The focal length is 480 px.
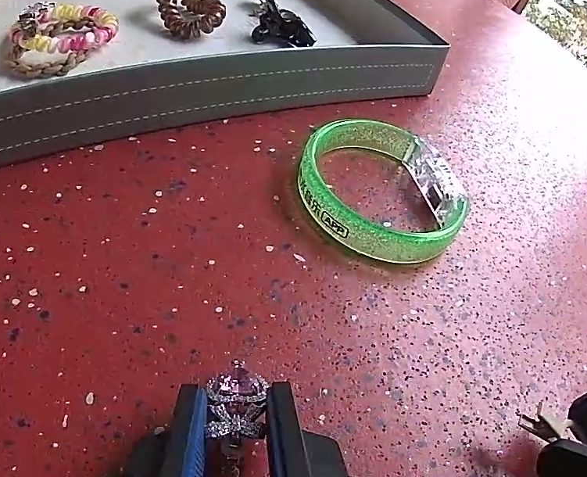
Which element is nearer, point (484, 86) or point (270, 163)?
point (270, 163)

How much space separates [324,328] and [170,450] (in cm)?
8.0

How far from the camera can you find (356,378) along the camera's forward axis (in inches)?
5.90

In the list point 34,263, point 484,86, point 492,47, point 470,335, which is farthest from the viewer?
point 492,47

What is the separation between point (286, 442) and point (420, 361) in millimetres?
81

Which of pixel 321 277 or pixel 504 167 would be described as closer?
pixel 321 277

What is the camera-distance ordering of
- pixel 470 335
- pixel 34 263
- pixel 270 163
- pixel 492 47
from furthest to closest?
pixel 492 47
pixel 270 163
pixel 470 335
pixel 34 263

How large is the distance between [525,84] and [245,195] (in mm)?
291

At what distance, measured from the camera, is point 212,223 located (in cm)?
17.7

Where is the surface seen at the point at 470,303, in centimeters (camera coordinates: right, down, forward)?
(7.1, 2.5, 18.2)

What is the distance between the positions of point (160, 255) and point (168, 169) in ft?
0.147

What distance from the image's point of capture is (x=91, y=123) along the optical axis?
18.1 cm

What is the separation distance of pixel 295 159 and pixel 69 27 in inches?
6.25

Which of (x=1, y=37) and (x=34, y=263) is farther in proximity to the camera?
(x=1, y=37)

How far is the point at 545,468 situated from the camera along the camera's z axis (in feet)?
0.404

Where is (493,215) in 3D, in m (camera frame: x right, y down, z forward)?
(0.099, -0.012, 0.223)

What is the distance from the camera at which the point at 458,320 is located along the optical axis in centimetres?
17.5

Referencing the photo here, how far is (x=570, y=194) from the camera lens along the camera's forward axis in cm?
26.0

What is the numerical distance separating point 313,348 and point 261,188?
2.86 inches

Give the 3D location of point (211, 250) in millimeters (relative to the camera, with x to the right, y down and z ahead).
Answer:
(-29, 4, 169)

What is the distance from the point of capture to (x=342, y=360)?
153 millimetres

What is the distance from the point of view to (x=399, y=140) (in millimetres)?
224

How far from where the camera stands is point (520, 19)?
494mm
